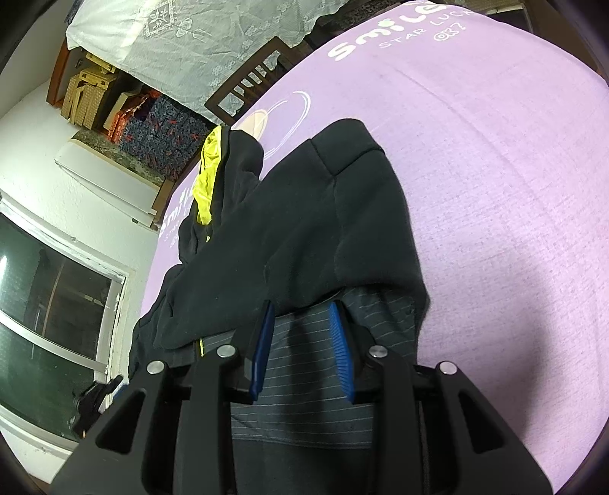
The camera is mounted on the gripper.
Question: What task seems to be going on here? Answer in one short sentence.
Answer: A gripper seems to be folding or handling a dark garment.

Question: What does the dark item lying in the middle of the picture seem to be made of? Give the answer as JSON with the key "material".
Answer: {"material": "fabric"}

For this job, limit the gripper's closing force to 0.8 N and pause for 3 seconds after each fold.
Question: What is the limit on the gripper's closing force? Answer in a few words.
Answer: 0.8 N

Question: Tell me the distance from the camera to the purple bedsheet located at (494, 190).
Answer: 9 cm

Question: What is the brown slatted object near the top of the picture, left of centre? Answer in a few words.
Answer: A wooden chair back

